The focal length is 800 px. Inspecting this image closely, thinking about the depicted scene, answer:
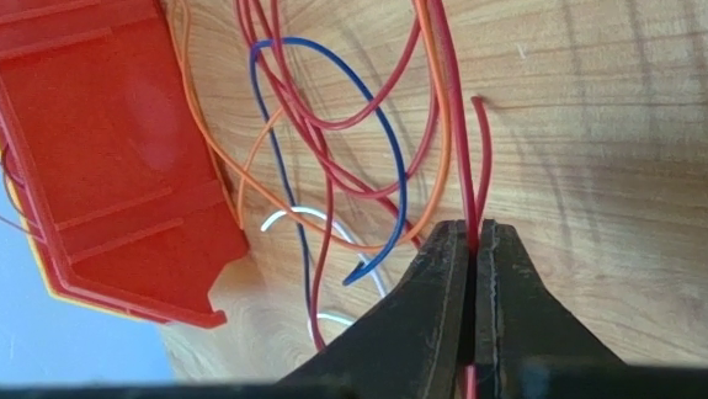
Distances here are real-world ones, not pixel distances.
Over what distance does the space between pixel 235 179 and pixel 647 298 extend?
9.86 inches

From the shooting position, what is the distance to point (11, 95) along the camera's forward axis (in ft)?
1.150

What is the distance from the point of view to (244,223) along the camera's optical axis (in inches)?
14.88

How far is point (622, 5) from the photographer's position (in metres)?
0.123

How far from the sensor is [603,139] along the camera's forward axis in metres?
0.137

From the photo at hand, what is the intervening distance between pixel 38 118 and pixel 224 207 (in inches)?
3.38

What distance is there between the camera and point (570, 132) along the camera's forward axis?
0.145 metres

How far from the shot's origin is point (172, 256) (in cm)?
36.6

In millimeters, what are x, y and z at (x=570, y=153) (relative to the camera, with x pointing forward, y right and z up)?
(147, 42, 9)

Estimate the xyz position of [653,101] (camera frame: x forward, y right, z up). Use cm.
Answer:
(12.3, 4.9, 1.6)

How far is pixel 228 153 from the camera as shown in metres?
0.364

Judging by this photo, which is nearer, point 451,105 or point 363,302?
point 451,105

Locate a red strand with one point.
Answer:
[489, 153]

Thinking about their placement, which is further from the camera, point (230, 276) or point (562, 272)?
point (230, 276)

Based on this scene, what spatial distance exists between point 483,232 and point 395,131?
3.24 inches

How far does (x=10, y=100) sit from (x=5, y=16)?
0.035 metres

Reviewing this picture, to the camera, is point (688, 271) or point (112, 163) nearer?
point (688, 271)

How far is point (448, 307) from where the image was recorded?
0.098m
